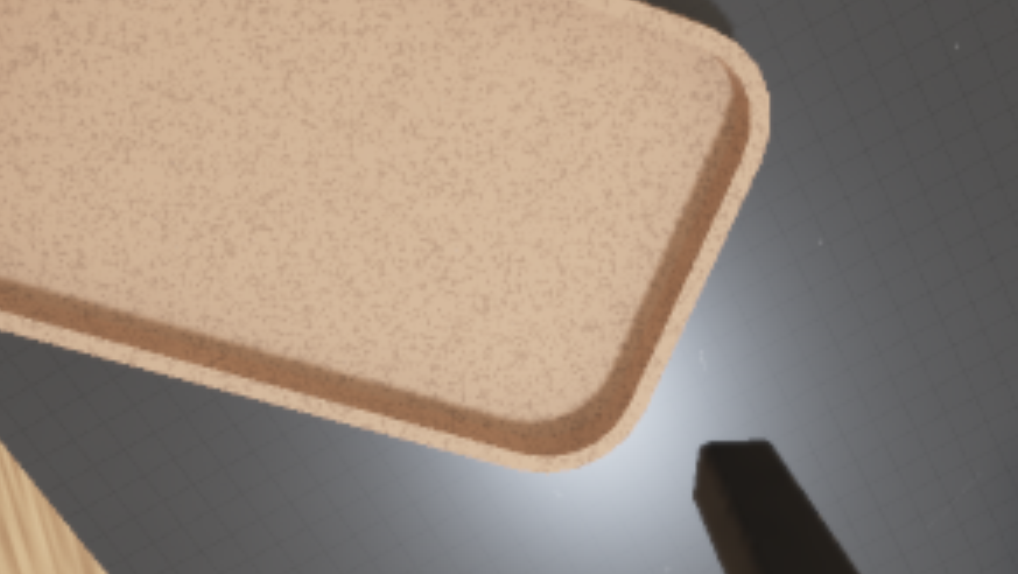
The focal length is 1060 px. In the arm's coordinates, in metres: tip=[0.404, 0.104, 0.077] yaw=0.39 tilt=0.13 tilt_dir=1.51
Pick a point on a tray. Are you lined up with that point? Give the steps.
Tray: pixel (327, 152)
Spot straight below the gripper: (324, 209)
Gap right in the image ≈ 0.001 m
Gap up in the image ≈ 0.014 m
Image right, in the arm's axes = (cos(yaw), sin(yaw)) = (cos(0.39), sin(0.39)) = (0.925, 0.380)
Image up, in the arm's axes = (-sin(yaw), cos(yaw)) = (-0.380, 0.925)
Move = gap right * image right + gap up * image up = 0.001 * (0.925, 0.380) + 0.014 * (-0.380, 0.925) = (-0.004, 0.013) m
Target = tip + move = (0.404, 0.104) + (-0.004, 0.013) = (0.400, 0.117) m
Distance to move = sqrt((-0.004)^2 + 0.013^2) = 0.014 m
Lined up (within 0.02 m)? 0.014 < 0.02, so yes
